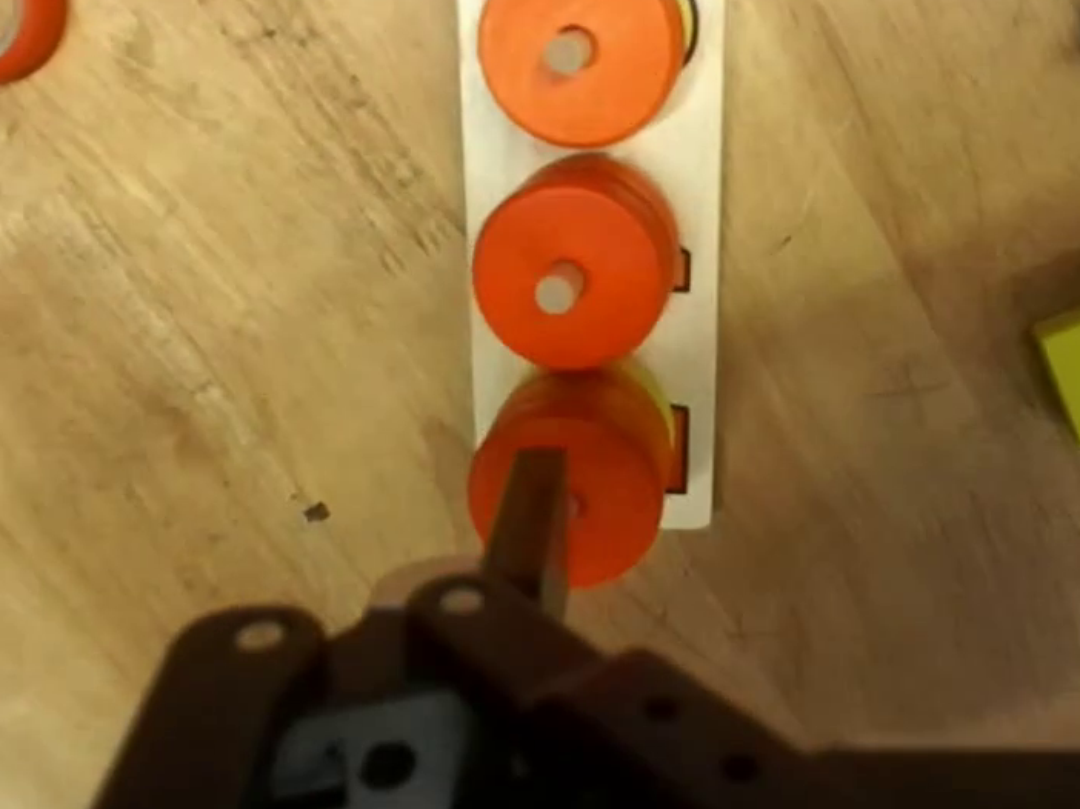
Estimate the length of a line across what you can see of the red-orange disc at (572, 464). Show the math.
Physical span: about 3.5 cm
Endpoints: (494, 424), (662, 511)
Apparent span = sqrt((662 - 494)^2 + (511 - 424)^2) = 189 px
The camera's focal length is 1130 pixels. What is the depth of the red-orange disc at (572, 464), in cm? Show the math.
Depth = focal length * physical span / apparent span = 1130 * 3.5 / 189 = 20.9 cm
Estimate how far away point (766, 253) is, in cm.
24.3
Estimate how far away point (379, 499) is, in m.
0.269
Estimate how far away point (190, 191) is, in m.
0.250
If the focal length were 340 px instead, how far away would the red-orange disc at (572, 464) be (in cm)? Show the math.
Depth = focal length * physical span / apparent span = 340 * 3.5 / 189 = 6.3 cm
